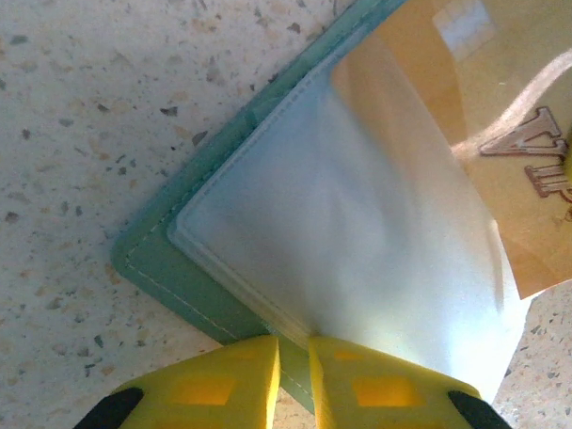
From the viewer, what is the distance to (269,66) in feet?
0.251

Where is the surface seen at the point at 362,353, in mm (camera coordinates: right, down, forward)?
(16, 29, 76)

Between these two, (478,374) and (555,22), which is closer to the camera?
(555,22)

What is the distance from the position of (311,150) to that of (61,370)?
0.239 feet

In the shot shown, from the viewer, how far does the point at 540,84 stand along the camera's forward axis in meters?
0.075

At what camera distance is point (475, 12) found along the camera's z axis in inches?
2.84

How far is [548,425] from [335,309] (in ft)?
0.398

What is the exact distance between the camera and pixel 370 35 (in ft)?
0.251

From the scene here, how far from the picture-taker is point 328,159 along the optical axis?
79 millimetres

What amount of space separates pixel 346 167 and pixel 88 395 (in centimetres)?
7.8

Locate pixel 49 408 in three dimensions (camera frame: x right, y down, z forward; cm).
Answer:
(-5.3, 4.4, 8.1)

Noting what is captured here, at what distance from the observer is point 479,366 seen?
0.107 metres

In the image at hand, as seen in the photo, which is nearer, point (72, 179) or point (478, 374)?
point (72, 179)

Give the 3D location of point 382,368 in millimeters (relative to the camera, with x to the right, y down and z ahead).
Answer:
(19, 30, 70)

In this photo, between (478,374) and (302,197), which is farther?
(478,374)

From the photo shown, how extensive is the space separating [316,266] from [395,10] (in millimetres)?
58

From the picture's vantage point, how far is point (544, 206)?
8.9 cm

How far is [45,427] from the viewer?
8.2 centimetres

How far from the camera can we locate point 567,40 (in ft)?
0.233

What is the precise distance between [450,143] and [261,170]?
44 millimetres

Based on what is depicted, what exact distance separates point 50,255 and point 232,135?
0.145 feet
